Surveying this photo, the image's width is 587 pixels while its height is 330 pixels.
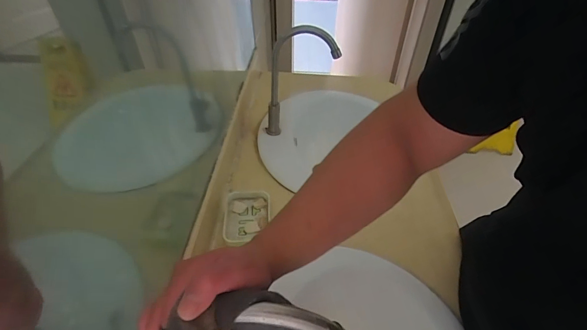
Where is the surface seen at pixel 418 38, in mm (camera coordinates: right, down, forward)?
(556, -565, 1434)

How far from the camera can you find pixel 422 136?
362 millimetres

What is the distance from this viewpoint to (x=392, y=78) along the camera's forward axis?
61.08 inches

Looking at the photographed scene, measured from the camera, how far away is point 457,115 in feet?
1.169

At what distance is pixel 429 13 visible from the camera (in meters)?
1.336

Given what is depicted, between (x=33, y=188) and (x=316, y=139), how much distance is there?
0.712 meters

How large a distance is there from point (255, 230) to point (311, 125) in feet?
1.364

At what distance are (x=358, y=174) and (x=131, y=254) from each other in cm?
46.8

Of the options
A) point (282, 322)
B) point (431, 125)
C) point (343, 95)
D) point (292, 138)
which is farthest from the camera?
point (343, 95)

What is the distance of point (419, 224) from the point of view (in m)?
0.671

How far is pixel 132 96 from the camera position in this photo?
103.4 centimetres

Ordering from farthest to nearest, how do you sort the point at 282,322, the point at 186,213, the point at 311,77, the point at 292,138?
the point at 311,77
the point at 292,138
the point at 186,213
the point at 282,322

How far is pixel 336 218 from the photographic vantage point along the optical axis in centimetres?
35.6

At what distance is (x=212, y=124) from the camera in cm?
98.0

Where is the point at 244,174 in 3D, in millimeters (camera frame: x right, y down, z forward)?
(-126, 26, 833)

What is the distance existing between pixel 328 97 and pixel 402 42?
2.484 ft

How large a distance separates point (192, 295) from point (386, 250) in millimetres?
501

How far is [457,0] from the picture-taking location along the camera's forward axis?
1.233 meters

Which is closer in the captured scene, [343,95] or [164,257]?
[164,257]

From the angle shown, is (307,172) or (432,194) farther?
(307,172)

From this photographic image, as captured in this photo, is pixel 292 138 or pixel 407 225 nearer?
pixel 407 225

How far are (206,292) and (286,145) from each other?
0.719 m

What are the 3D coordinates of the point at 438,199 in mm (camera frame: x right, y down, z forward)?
(305, 72, 676)
